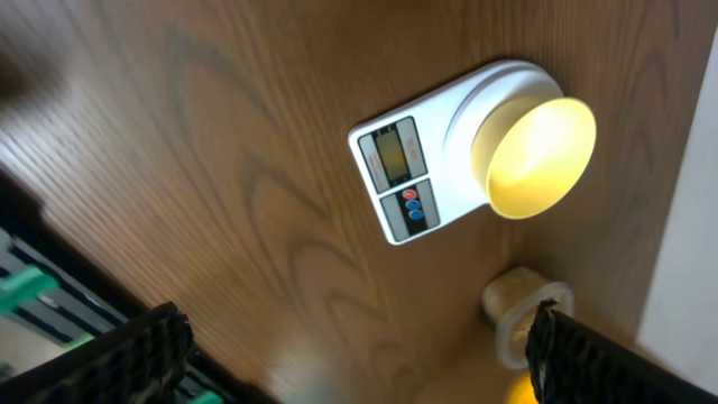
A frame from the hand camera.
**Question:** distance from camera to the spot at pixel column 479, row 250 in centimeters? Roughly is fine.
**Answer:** approx. 50 centimeters

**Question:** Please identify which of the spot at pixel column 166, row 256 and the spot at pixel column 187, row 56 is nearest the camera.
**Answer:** the spot at pixel column 187, row 56

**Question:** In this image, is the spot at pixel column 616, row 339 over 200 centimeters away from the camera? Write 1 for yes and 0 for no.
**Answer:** 0

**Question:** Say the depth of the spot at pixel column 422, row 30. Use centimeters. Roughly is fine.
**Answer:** approx. 31 centimeters

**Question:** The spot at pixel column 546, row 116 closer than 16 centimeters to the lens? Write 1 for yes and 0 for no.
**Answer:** 0

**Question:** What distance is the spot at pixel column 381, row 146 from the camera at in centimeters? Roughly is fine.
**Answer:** approx. 34 centimeters

